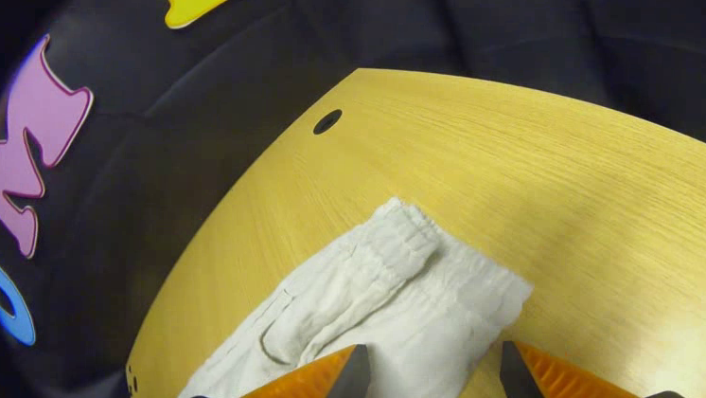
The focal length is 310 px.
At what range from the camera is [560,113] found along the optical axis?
0.650 ft

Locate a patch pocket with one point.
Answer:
(296, 326)

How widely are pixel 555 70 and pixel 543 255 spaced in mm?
546

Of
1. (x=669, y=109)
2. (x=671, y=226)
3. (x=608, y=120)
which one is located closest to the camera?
(x=671, y=226)

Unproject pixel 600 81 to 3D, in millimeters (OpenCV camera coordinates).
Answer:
(462, -284, 410)

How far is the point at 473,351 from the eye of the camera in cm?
12.9

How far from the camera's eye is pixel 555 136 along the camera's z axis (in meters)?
0.19

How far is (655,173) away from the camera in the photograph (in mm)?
115

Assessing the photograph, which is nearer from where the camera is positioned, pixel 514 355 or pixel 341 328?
pixel 514 355

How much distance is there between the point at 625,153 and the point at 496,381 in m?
0.18

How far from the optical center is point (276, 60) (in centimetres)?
48.3

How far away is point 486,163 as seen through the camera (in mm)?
213

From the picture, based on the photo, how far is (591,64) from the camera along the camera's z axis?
39.8cm

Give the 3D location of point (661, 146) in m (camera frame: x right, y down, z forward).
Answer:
(0.197, -0.047, 0.120)

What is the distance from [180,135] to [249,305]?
350 millimetres

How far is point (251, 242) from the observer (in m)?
0.36

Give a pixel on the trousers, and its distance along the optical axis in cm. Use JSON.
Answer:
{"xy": [391, 298], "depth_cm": 17.5}

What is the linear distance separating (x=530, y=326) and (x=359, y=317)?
0.10 metres

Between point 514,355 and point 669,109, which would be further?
point 669,109
